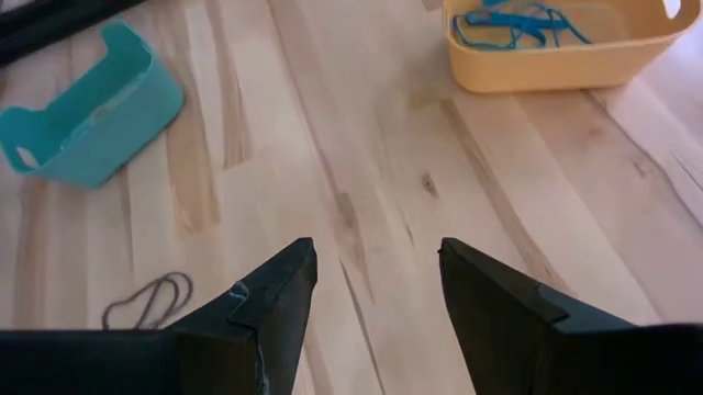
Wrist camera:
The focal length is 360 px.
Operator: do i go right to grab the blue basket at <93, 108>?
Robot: no
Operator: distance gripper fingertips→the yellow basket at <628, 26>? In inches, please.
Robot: 12.1
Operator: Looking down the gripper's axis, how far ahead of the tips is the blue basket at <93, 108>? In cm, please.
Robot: 29.1
